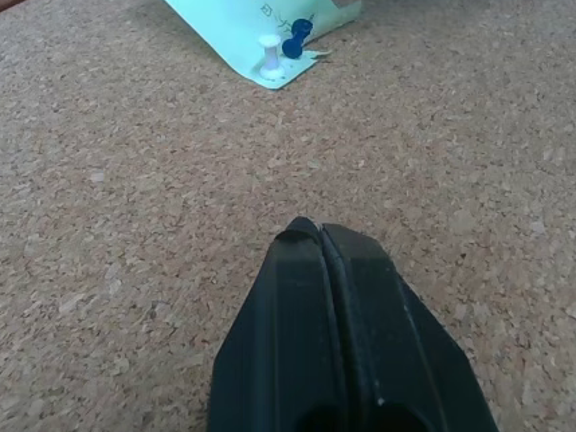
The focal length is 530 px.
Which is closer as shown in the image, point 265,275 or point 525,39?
point 265,275

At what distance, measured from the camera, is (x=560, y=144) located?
0.137 meters

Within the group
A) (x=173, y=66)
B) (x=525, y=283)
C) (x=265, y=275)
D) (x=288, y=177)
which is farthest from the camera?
(x=173, y=66)

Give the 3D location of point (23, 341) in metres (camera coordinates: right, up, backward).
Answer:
(-0.050, -0.024, -0.098)

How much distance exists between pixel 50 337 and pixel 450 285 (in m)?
0.079

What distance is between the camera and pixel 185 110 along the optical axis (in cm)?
14.6

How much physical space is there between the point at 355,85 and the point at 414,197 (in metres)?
0.048

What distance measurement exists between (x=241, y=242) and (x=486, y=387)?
2.17 inches

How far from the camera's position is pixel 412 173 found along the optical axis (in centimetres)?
12.9

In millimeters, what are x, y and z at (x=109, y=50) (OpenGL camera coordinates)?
(-58, 54, -168)

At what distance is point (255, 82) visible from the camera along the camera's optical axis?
155mm

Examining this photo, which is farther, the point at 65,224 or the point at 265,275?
the point at 65,224

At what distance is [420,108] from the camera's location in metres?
0.147

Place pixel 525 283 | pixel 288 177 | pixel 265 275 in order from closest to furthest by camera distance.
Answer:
1. pixel 265 275
2. pixel 525 283
3. pixel 288 177

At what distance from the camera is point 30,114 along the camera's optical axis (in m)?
0.145

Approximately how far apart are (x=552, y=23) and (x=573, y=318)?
0.401ft

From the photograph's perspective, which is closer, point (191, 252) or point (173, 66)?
point (191, 252)

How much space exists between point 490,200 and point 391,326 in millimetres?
66

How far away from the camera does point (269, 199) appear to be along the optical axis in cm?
12.3

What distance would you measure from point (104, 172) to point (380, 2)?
0.122 meters

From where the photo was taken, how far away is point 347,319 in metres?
0.069

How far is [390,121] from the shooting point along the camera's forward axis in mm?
143

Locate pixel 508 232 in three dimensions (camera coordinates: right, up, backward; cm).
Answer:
(4.8, -0.4, -11.7)
